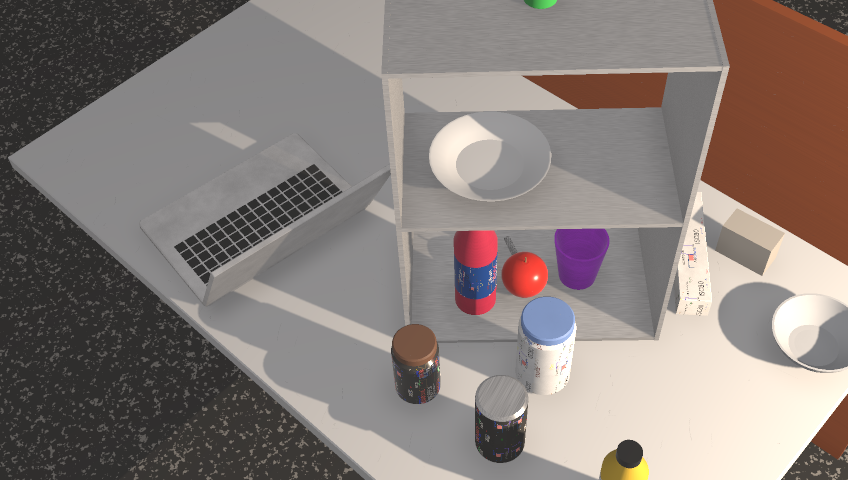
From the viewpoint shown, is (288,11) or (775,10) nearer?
(775,10)

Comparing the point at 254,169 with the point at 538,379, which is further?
the point at 254,169

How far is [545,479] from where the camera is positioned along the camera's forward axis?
1339 mm

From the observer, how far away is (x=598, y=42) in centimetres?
108.6

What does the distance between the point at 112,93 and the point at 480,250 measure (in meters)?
0.812

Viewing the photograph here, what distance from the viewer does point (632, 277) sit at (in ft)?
5.000

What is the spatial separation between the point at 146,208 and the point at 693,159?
0.884m

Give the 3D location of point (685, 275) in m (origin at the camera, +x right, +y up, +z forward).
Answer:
(0.376, -0.051, 1.485)

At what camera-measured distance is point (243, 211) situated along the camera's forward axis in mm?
1623

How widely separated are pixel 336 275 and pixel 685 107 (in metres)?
0.588

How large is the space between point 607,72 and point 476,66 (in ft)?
0.444

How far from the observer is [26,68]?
9.678 feet

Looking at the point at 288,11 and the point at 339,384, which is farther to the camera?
the point at 288,11

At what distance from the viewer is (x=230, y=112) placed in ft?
5.840

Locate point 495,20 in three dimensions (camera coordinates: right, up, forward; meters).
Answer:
(0.077, 0.237, 1.114)

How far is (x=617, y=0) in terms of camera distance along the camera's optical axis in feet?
3.697

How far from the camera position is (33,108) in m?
2.847
